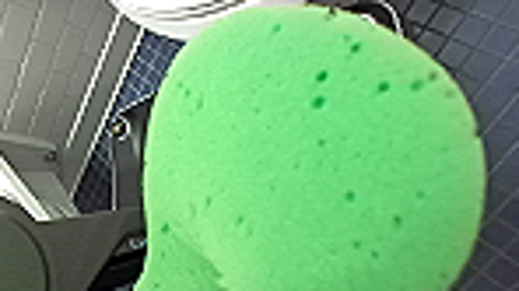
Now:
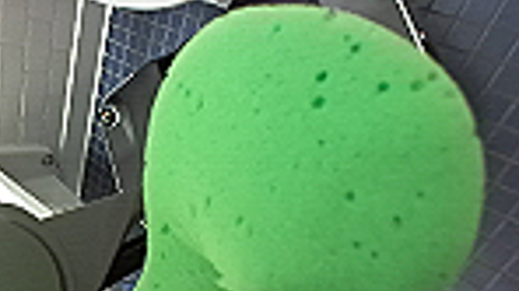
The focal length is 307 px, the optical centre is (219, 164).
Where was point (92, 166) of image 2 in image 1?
[92, 171]
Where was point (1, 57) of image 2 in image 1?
[32, 53]
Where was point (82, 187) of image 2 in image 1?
[77, 190]
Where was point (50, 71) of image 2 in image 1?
[74, 74]
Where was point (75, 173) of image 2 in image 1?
[74, 174]
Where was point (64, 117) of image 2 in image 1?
[77, 118]
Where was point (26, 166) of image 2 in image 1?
[29, 158]
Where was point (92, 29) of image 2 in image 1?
[123, 45]
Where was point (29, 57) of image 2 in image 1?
[58, 58]
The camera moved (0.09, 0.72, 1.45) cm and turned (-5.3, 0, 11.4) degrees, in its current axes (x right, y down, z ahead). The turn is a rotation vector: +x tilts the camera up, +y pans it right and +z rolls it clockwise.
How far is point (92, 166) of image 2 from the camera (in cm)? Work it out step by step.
In image 1: (92, 171)
Lens distortion: small
Corrected for the turn = (92, 171) rotated by (5.3, 0, -11.4) degrees = (93, 168)
Disparity in y = 168 − 166 = 2 px, too small to triangulate
Depth by eye ≈ 126.4 cm
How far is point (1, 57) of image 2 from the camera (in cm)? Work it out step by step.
In image 1: (32, 53)
Lens distortion: small
Corrected for the turn = (32, 53) rotated by (5.3, 0, -11.4) degrees = (4, 61)
Disparity in y = 61 − 57 = 4 px, too small to triangulate
Depth by eye ≈ 100.3 cm
